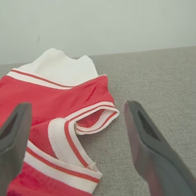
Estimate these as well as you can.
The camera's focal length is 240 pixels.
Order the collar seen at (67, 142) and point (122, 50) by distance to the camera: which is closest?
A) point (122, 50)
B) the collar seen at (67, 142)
B
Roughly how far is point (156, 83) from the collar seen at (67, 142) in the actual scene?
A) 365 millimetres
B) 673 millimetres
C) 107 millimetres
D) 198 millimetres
D
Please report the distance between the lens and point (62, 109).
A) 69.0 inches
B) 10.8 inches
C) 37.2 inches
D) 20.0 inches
B
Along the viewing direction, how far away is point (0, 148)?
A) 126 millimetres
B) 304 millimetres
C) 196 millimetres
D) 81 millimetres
D
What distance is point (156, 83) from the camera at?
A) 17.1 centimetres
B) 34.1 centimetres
B
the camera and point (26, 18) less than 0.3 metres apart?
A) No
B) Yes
A
